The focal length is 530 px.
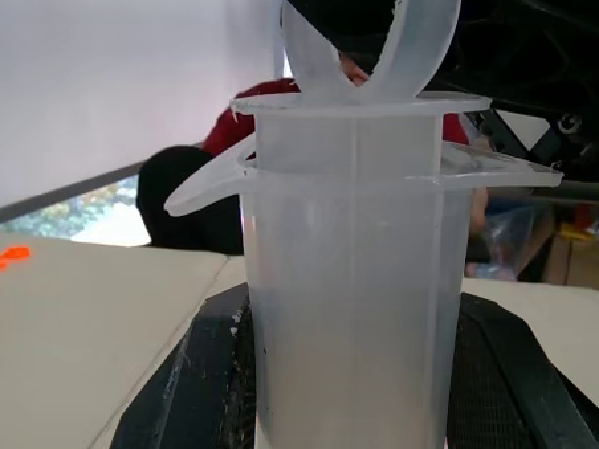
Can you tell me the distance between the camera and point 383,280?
76 mm

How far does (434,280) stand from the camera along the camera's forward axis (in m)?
0.077

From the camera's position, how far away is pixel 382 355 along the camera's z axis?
7.9 cm

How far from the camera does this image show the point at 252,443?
8.2 cm

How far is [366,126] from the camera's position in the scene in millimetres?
74

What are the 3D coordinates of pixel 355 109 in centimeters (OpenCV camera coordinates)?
(0.8, -1.6, 7.3)

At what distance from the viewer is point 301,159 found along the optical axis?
77 mm

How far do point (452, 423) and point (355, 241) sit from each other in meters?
0.037

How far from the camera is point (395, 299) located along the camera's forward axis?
77mm

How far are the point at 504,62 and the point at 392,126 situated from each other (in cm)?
2.6

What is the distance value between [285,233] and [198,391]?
0.027 metres

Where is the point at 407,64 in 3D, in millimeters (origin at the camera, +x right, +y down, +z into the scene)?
(14, -21, 71)

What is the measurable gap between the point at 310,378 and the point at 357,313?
1.4 centimetres

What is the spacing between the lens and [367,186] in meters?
0.075
